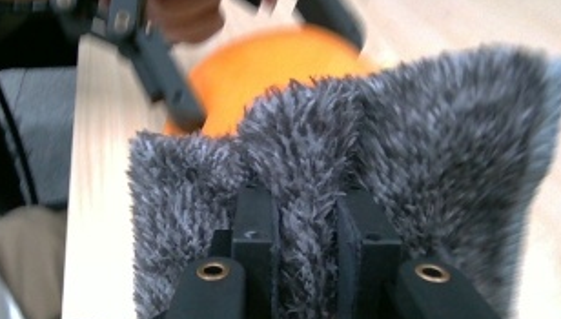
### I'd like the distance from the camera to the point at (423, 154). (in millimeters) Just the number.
87

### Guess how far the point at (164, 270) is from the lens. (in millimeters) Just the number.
92

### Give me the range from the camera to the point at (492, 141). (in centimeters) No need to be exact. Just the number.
9

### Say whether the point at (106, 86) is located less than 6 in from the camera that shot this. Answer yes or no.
no

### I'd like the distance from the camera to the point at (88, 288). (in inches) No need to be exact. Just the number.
8

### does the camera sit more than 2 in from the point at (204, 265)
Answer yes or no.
yes

